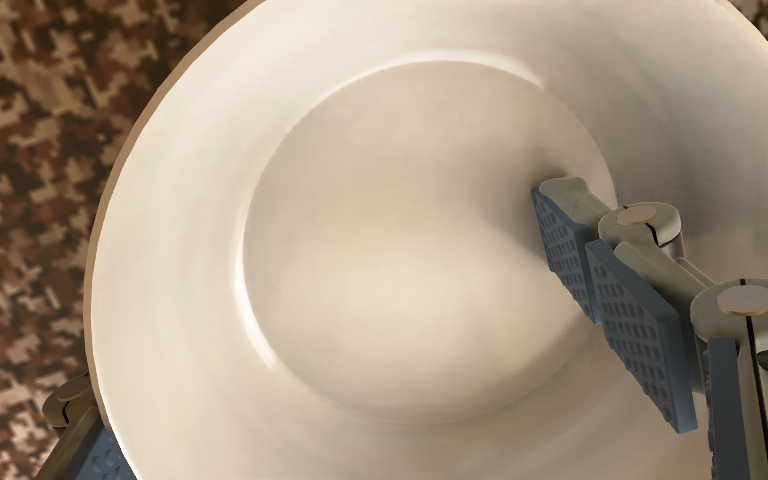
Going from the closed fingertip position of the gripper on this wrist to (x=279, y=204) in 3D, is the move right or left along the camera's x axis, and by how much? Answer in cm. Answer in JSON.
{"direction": "left", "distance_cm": 2.3}

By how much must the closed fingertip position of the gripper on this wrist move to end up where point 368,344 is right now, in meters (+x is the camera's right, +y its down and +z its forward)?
(-0.001, 0.011, 0.016)

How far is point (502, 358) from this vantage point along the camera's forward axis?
0.193 metres

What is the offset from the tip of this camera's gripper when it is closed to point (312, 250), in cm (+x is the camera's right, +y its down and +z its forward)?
(-1.5, -1.4, 0.6)

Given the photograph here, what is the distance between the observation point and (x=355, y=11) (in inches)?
5.38

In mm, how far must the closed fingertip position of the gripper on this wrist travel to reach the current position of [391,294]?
14

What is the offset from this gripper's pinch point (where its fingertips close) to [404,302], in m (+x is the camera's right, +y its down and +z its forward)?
(0.009, 0.000, 0.014)

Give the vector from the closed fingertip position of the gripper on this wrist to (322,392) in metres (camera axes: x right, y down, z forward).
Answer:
(-0.013, 0.025, 0.019)

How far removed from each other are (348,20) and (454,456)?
12.0 centimetres

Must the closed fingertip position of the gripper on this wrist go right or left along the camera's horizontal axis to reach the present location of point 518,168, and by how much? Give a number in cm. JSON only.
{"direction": "right", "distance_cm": 3.8}

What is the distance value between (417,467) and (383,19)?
11.7cm

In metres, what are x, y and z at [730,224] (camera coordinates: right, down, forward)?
(0.080, -0.004, 0.160)

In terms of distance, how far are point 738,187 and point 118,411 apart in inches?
5.44

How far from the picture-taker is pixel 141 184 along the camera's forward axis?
12.5 cm

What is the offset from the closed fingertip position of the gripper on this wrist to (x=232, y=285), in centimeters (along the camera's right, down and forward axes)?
(-3.5, -0.5, 0.3)

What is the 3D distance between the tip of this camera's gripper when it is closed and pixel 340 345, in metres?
0.021

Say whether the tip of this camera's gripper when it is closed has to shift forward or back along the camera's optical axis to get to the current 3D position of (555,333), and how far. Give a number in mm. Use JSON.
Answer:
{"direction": "forward", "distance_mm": 22}

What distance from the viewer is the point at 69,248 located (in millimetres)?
177

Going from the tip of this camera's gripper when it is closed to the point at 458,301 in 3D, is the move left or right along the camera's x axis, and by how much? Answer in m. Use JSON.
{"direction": "right", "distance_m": 0.024}

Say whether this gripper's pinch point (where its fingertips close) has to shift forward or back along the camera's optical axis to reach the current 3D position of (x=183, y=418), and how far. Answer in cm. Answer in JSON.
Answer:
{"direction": "back", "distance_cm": 1.9}
